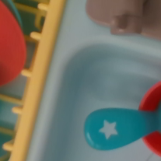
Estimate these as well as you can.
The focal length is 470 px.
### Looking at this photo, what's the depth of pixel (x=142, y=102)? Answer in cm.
About 32.9 cm.

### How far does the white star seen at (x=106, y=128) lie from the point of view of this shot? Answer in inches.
About 12.2 in.

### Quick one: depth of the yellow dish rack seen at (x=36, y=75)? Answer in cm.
About 30.9 cm.

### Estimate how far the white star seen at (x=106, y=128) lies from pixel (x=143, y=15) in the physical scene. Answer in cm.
About 7.7 cm.

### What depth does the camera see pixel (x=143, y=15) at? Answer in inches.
About 11.5 in.

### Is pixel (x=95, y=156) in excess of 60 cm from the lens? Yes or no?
No.

